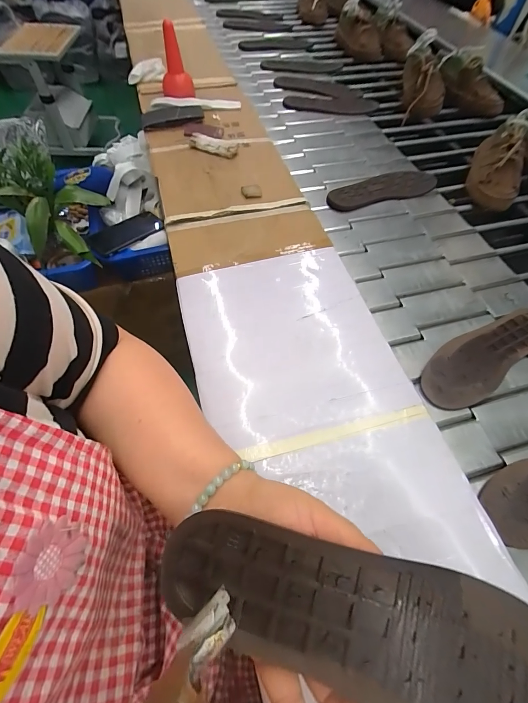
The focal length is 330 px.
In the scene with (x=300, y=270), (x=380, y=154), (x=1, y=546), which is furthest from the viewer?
(x=380, y=154)

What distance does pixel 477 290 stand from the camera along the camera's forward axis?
53.9 centimetres

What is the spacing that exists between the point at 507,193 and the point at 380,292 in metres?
0.362

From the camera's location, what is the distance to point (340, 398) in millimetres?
382

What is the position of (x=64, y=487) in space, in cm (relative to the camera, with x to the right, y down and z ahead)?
(-11.2, 7.7, 18.4)

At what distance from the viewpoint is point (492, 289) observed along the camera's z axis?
53.8 centimetres

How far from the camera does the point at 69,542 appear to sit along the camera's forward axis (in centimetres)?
17.4

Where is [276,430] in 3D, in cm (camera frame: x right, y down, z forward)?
(1.4, 8.7, 35.9)

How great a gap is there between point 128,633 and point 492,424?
0.439 metres

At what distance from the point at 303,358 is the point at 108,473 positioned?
25.6 cm

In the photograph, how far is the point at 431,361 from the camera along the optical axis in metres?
0.458

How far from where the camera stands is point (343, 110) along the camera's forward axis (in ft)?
2.832

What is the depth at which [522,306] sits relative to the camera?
20.31 inches

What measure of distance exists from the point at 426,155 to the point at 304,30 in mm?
844

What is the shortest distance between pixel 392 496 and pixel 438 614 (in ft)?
0.506

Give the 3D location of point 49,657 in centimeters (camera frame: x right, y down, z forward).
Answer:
(-10.8, 15.4, 16.5)

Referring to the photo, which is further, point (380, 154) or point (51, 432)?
point (380, 154)

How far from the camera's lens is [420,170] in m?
0.723

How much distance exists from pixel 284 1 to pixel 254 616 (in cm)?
200.8

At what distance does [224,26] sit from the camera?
3.910 feet

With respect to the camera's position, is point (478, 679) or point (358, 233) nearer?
point (478, 679)

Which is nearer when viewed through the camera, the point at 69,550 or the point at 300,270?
the point at 69,550

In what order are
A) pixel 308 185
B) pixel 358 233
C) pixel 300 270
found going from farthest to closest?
pixel 308 185 → pixel 358 233 → pixel 300 270
